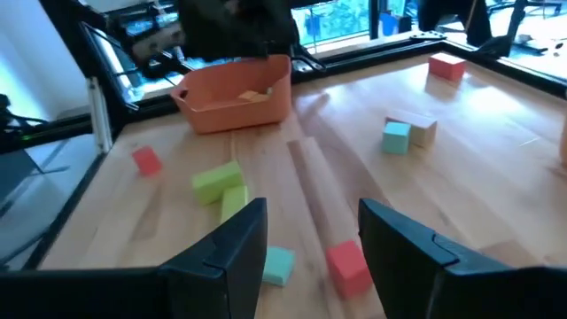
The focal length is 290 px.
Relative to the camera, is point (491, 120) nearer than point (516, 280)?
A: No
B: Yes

A

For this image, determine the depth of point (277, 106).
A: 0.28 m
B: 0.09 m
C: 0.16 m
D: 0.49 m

D

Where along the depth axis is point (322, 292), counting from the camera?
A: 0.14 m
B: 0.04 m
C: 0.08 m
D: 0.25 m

D

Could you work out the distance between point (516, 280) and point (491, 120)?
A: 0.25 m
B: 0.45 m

B

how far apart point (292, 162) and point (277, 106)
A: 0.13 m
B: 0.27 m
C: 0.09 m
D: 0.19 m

A

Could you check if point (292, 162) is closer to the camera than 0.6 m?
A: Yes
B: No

A

